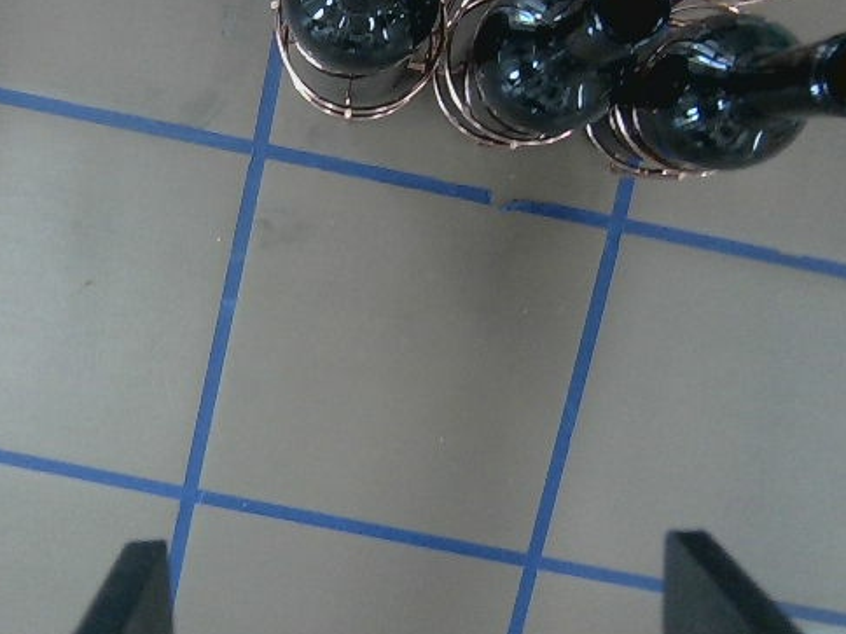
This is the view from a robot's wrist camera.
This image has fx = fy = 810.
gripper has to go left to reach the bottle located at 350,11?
Yep.
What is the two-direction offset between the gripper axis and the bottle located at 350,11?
Left 1.3cm / up 14.3cm.
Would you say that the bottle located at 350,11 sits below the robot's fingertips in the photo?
Nope.
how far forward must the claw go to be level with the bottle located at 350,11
18.9cm.
